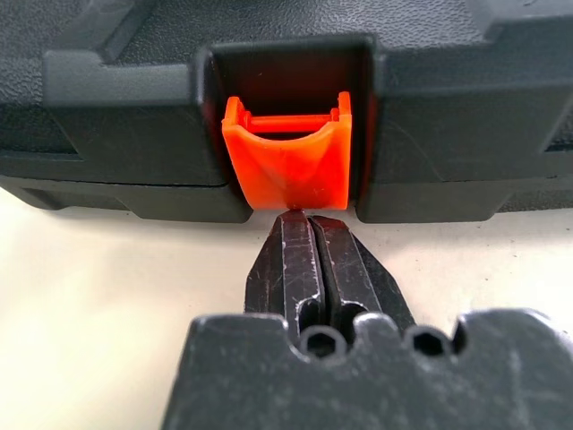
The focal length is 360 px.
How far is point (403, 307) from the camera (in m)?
0.06
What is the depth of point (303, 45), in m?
0.07
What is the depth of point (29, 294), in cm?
12.6
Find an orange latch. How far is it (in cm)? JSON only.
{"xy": [285, 160], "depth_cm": 7.3}
